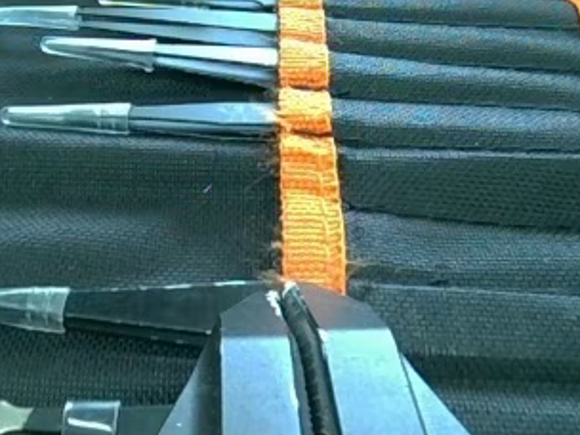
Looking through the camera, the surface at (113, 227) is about 130mm away.
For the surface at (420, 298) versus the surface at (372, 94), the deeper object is the surface at (372, 94).
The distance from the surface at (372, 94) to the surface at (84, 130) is 60mm.
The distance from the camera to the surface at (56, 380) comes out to 108mm.
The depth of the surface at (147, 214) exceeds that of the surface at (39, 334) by 21mm.
